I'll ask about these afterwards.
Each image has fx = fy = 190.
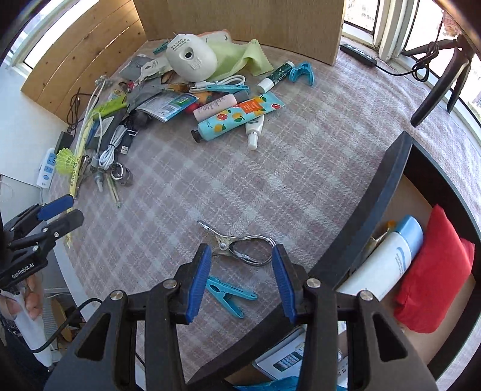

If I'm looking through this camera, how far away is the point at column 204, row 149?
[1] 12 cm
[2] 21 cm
2
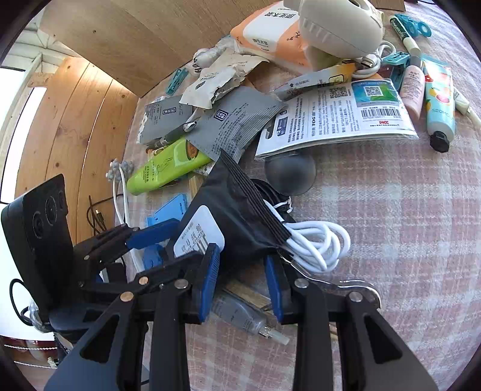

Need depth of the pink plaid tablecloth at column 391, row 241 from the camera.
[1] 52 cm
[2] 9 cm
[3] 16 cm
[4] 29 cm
2
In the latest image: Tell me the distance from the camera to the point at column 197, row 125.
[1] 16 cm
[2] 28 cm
1
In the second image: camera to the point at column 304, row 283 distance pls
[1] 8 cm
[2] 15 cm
1
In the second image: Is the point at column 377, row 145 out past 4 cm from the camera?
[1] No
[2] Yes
2
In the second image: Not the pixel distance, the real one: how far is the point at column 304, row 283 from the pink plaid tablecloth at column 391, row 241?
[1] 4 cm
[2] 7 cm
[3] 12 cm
2
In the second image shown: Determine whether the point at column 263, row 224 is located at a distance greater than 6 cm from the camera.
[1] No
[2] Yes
2
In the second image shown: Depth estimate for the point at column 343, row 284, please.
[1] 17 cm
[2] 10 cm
2
